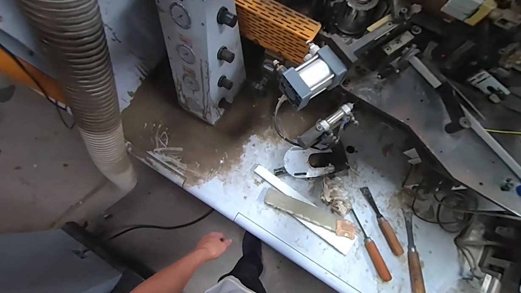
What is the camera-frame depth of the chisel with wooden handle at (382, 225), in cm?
79.8
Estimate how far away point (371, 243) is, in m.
0.762
